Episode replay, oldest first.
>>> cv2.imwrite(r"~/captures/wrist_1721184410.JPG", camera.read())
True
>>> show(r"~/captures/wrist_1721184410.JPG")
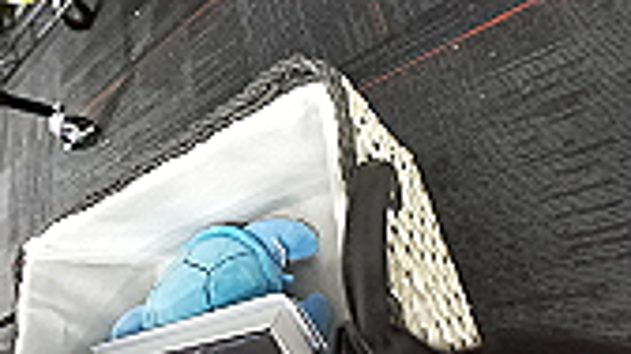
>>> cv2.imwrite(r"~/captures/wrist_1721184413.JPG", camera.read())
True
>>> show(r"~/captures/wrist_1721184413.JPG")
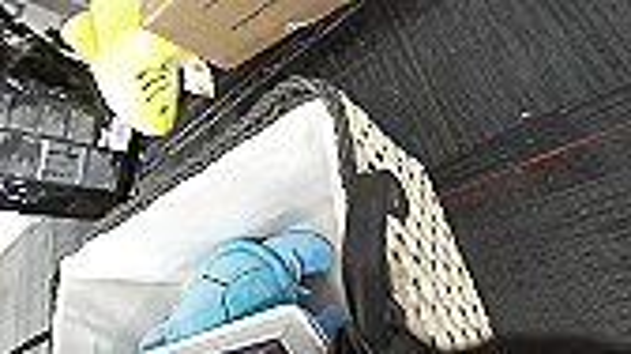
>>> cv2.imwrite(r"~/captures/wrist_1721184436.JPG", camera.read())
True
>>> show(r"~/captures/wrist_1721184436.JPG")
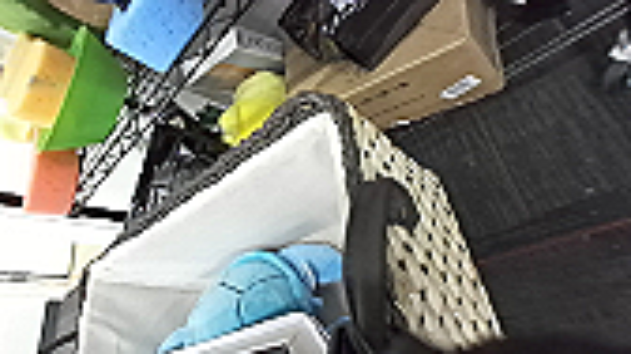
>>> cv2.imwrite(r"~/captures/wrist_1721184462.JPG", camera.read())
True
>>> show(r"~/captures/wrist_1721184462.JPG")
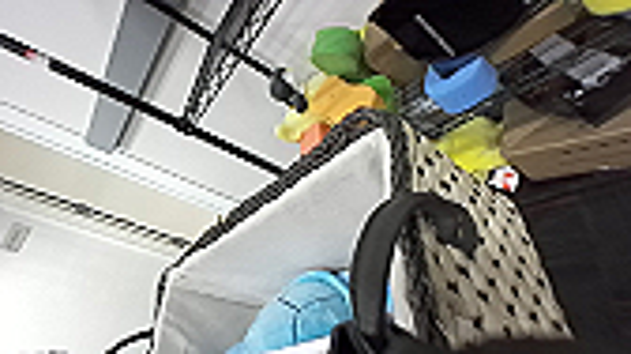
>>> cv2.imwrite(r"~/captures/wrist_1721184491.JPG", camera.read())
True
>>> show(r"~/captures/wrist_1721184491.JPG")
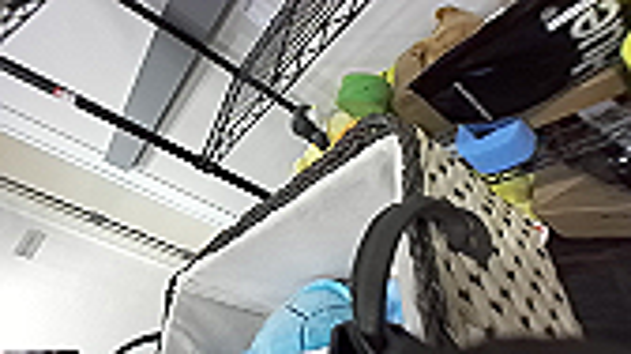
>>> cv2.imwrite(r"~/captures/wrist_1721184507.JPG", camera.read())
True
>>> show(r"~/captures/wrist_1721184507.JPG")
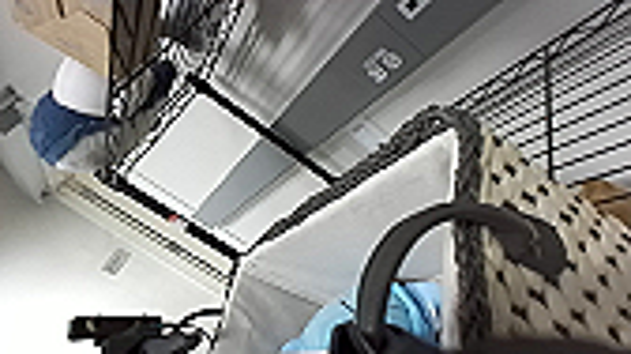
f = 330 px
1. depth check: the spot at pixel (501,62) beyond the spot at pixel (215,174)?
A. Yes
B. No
B
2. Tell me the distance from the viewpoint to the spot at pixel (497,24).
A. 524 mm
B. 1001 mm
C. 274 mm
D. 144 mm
A
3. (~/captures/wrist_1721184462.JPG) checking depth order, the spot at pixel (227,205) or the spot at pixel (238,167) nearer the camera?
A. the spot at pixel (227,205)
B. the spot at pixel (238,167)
B
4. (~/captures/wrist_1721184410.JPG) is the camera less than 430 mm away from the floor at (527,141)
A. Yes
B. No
A
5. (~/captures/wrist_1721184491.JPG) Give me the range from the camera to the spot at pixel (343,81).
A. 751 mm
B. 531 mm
A
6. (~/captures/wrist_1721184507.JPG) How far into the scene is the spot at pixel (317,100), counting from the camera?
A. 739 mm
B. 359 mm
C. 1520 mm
A
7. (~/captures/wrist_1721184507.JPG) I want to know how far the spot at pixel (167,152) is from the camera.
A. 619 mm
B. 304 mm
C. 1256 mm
C
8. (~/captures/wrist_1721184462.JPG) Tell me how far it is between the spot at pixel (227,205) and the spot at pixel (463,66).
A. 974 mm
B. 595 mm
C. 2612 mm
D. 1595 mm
D
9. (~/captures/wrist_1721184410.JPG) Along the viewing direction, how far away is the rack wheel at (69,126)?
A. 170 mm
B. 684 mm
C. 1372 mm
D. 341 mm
B
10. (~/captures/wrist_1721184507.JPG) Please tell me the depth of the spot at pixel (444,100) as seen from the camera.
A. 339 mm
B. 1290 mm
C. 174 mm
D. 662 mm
D
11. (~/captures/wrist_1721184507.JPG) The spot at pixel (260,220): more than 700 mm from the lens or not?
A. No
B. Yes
B
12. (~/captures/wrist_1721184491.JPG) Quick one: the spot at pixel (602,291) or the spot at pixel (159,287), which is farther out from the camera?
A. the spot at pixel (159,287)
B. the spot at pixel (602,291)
A
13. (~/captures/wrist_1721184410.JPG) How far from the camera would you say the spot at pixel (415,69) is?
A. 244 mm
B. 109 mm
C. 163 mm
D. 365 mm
D
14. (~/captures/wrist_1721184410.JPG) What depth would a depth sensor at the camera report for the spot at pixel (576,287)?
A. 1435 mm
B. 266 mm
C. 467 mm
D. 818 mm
B
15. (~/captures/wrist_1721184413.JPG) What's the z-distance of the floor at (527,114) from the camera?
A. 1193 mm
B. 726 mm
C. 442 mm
C
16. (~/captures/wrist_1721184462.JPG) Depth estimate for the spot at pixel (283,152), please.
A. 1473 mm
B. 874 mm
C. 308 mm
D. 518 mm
A
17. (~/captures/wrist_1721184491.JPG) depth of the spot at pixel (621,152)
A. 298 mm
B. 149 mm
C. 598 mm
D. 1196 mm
C
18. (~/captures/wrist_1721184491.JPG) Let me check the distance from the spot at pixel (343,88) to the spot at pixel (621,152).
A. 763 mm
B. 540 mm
B
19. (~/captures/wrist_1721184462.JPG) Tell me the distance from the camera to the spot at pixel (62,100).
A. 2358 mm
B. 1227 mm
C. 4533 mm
B
